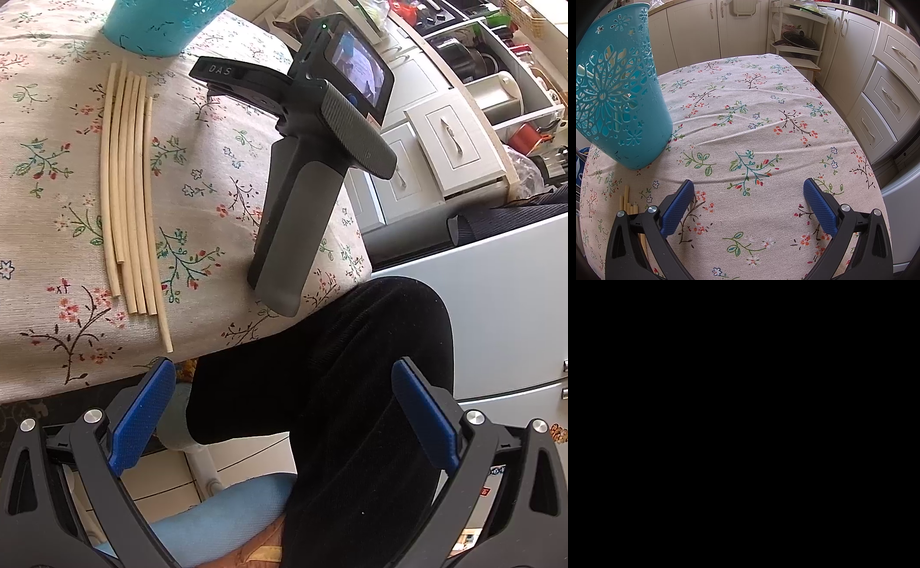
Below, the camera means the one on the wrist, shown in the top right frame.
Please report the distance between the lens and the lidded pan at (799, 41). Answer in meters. 0.689 meters.
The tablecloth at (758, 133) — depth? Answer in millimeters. 149 millimeters.
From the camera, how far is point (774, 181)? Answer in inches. 4.7 inches.
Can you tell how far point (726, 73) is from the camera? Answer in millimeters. 231 millimeters.
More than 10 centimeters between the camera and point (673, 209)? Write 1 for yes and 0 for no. 0
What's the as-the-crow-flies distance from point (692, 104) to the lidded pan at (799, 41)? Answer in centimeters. 97.1 centimeters.
